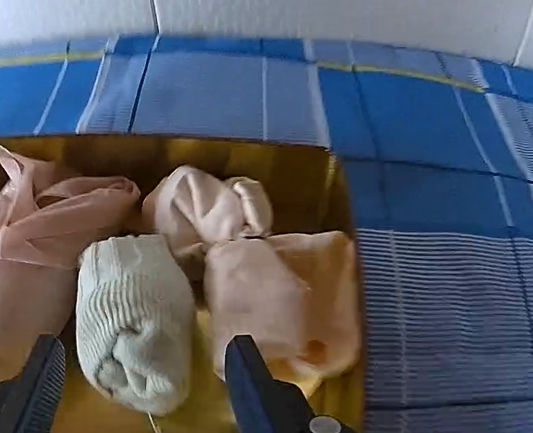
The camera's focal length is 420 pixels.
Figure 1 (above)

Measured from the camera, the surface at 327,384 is 21.1 cm away.
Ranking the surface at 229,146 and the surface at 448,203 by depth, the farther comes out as the surface at 448,203.
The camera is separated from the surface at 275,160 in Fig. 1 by 26.3 cm.
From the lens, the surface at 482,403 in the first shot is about 23.3 cm away.
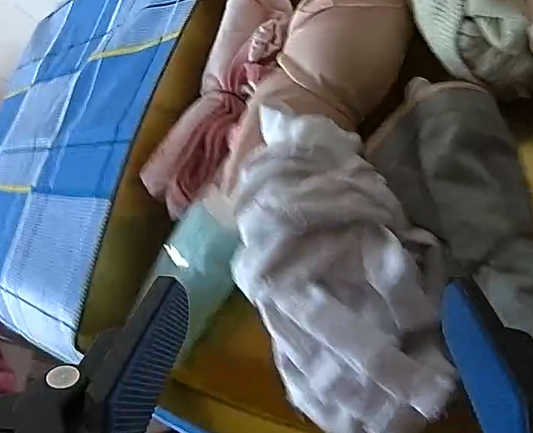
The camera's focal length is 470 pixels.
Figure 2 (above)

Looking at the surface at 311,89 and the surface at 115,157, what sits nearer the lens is the surface at 311,89.
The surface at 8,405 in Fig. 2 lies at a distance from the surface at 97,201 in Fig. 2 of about 33.4 cm.
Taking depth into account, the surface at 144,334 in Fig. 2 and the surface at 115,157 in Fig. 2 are 33.3 cm apart.
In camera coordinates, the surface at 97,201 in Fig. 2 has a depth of 39.2 cm.
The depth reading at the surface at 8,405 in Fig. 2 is 7.6 cm.
